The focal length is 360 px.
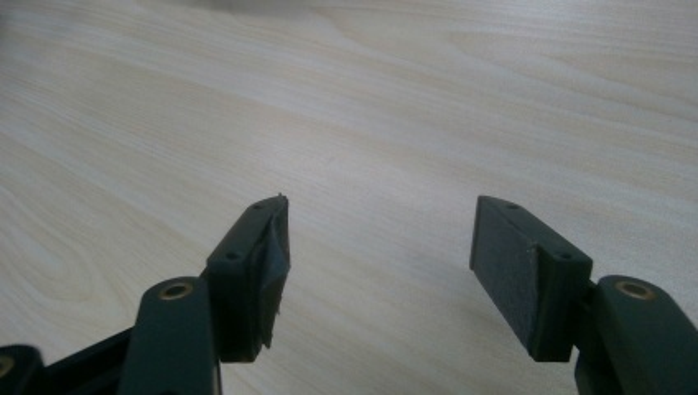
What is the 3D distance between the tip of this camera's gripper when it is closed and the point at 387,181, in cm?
4.6

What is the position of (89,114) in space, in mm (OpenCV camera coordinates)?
(-167, -54, 230)

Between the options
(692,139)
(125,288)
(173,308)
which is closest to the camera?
(173,308)

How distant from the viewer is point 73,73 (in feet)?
0.825

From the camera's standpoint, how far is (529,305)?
0.074 m

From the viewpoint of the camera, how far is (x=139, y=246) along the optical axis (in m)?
0.181

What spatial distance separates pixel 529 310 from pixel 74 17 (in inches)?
14.29

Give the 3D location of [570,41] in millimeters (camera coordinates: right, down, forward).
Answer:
(97, -68, 155)

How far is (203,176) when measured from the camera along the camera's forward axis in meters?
0.185

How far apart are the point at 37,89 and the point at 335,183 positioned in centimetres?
24.9

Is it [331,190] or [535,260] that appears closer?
[535,260]

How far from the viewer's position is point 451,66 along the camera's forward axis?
0.549ft

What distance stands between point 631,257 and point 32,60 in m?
0.392

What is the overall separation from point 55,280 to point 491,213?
0.219 metres

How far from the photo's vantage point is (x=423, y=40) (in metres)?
0.177

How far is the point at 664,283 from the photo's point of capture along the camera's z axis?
11.6cm

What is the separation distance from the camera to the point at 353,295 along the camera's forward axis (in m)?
0.143

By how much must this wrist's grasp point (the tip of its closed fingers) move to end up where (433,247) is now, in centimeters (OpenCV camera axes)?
(2.5, 1.3, 2.8)

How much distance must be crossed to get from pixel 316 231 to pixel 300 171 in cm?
3.1

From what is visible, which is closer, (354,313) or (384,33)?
(354,313)

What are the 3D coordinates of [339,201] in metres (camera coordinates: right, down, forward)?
(-0.004, 0.002, 0.159)

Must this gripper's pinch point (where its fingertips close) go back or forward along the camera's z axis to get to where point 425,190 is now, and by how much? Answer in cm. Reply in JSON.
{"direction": "forward", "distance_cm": 3.7}

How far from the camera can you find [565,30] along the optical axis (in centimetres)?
15.8

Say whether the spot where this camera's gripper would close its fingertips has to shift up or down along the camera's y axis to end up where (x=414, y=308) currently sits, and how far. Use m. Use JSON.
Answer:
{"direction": "down", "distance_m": 0.035}

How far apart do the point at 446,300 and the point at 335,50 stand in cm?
13.8

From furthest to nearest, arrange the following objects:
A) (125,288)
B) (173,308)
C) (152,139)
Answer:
(152,139) → (125,288) → (173,308)

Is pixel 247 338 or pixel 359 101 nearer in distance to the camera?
pixel 247 338
